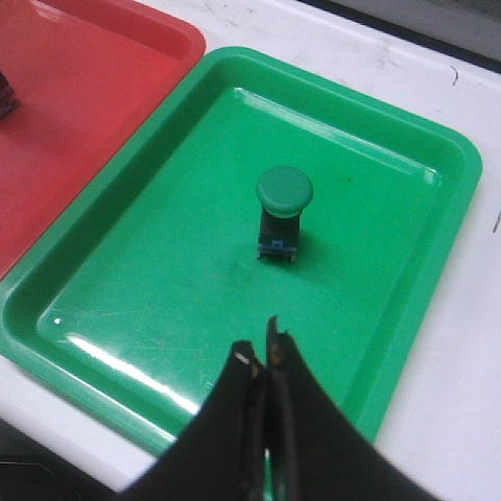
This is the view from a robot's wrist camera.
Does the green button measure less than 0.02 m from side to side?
no
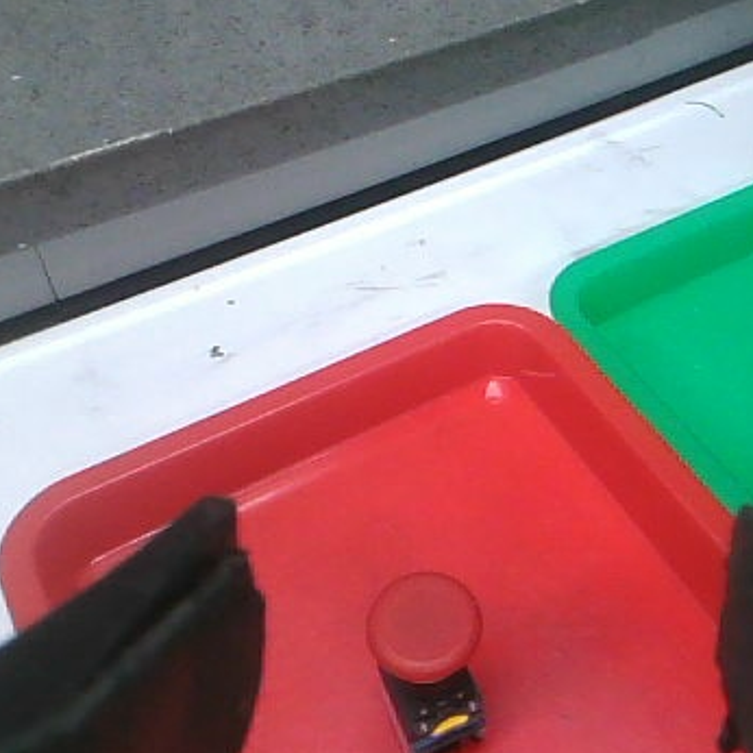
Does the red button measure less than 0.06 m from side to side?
yes
